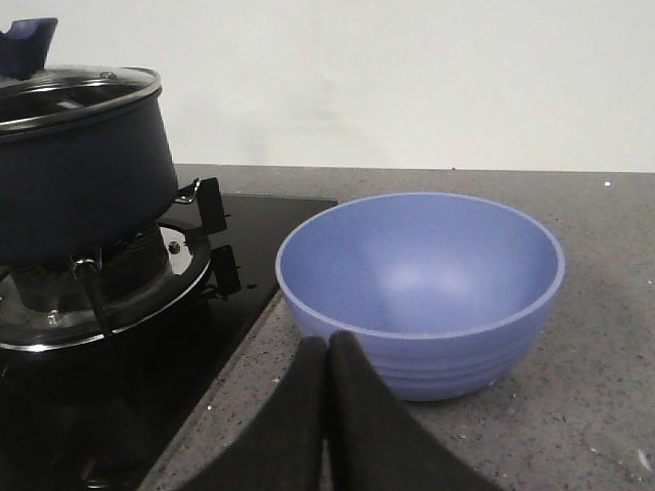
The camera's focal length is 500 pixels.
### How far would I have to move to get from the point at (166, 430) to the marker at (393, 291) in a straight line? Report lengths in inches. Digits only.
Can't see any marker

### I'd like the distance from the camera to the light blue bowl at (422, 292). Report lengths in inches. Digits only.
13.0

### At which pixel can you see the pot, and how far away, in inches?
(72, 173), 11.6 inches

